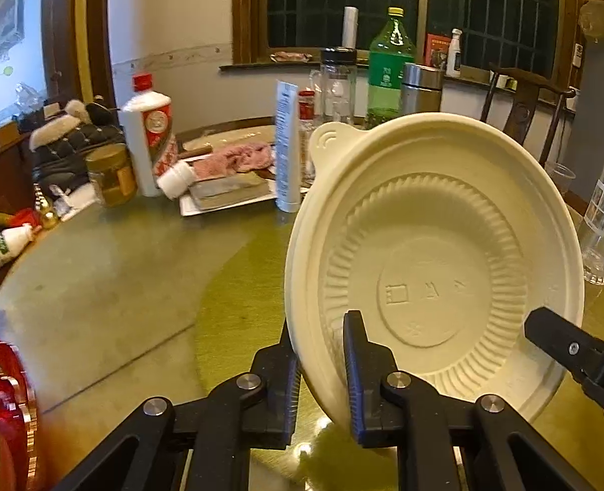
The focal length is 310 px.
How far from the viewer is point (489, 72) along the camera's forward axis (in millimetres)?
1231

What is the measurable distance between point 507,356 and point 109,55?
191.1 centimetres

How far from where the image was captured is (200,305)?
276 mm

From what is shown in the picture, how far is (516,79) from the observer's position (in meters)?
0.935

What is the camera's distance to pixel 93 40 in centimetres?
108.5

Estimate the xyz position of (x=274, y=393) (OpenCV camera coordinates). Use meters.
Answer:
(-0.008, 0.040, 0.077)

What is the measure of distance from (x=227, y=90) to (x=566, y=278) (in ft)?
5.562

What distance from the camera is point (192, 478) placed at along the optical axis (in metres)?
0.045

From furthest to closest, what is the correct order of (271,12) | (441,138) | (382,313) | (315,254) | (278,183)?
1. (271,12)
2. (278,183)
3. (382,313)
4. (441,138)
5. (315,254)

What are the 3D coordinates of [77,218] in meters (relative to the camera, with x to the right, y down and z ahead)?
(-0.379, -0.044, 0.420)

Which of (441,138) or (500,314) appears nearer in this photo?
(441,138)

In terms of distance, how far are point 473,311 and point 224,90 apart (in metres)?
1.674

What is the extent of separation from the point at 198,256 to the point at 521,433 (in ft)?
1.165

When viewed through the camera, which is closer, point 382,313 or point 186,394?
point 382,313

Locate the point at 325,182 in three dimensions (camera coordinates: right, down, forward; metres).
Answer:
(0.008, -0.020, 0.100)

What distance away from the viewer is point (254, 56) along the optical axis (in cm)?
139.8

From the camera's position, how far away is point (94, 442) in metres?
0.172

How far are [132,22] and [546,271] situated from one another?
206.3 cm

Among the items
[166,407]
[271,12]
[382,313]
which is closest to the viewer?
[166,407]

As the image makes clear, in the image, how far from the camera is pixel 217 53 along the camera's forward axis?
136.5 centimetres

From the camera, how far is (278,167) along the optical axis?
37.2 centimetres

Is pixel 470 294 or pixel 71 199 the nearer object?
pixel 470 294

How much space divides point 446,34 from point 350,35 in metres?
0.533
